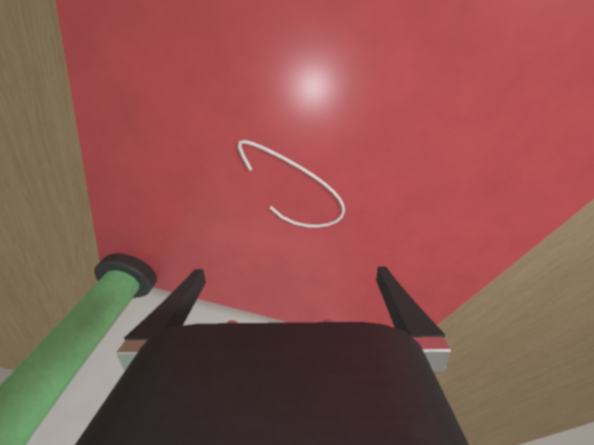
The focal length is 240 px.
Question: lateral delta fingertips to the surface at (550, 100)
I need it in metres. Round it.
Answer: Just about 0.24 m right.

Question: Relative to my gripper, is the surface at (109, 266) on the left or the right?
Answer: That's left.

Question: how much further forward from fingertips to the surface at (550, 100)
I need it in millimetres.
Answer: I'd say 135 mm.

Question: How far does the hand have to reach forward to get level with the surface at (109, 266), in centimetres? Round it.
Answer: 19 cm.

